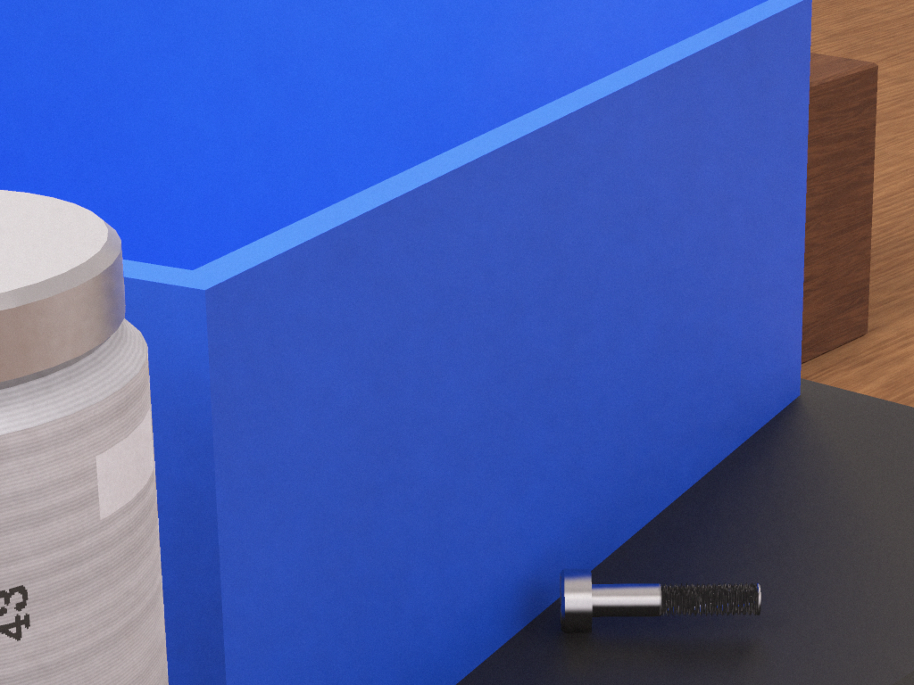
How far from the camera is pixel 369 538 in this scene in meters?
0.51

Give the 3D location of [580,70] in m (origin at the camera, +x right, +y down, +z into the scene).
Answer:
(0.037, -0.080, 0.723)

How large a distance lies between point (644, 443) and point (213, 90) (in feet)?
0.76

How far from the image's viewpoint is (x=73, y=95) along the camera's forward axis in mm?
819

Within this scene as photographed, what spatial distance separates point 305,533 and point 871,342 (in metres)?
2.69

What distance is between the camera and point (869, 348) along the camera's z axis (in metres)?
3.09

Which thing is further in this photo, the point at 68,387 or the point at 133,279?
the point at 133,279

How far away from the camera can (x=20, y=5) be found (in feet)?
2.69

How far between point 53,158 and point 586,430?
300 millimetres

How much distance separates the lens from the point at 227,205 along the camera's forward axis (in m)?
0.80

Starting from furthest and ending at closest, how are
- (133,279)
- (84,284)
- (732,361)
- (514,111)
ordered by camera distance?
1. (514,111)
2. (732,361)
3. (133,279)
4. (84,284)

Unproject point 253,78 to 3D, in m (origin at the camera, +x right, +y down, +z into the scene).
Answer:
(-0.065, -0.084, 0.781)

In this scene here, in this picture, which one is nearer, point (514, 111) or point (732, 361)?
point (732, 361)

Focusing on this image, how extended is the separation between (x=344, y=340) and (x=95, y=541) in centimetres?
11.9

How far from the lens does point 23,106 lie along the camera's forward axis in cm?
83.1

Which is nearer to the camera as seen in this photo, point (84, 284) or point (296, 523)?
point (84, 284)

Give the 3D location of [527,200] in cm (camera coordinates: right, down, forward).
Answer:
(1.6, -3.2, 55.2)

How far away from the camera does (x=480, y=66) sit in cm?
73.9

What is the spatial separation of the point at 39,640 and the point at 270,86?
423mm

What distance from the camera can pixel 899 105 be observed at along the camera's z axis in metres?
4.30

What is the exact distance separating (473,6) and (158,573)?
0.36 metres

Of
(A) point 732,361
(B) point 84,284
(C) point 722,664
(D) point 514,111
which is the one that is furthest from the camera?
(D) point 514,111

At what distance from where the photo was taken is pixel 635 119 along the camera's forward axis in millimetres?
597
